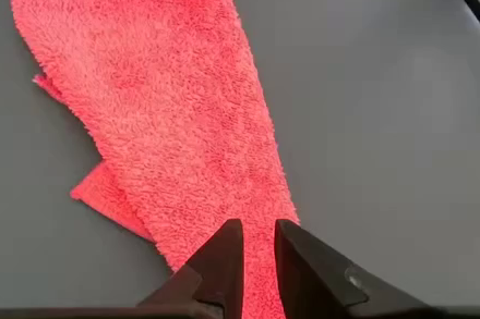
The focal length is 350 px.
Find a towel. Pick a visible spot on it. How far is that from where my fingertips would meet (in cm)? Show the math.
Where the fingertips would meet: at (258, 238), depth ≈ 11.0 cm
Towel: at (136, 40), depth ≈ 23.5 cm
Forward = object depth − fingertip depth = 23.5 − 11.0 = 12.5 cm
Right of the fingertips ≈ -7.0 cm
Down from the fingertips ≈ -11.0 cm
Straight-line distance = √(forward² + right² + down²) = √(12.5² + (-7.0)² + (-11.0)²) = 18.1 cm
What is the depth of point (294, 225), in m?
0.098
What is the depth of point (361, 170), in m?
0.305
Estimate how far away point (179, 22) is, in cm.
24.7
